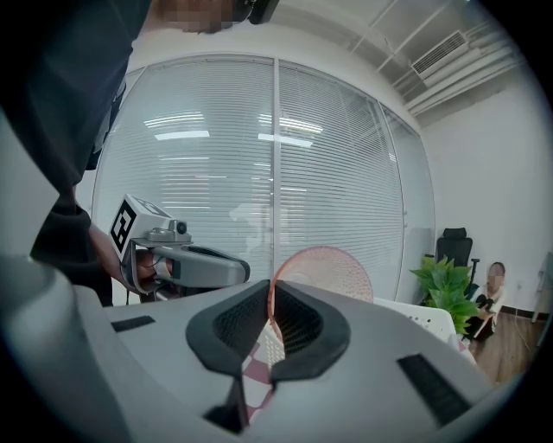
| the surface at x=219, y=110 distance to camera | 57.0 cm. |
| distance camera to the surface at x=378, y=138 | 82.8 cm. |
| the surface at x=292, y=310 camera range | 7.1 cm. |
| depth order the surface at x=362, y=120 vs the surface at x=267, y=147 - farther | The surface at x=362, y=120. |
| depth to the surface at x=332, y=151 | 71.2 cm. |
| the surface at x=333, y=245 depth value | 69.4 cm. |
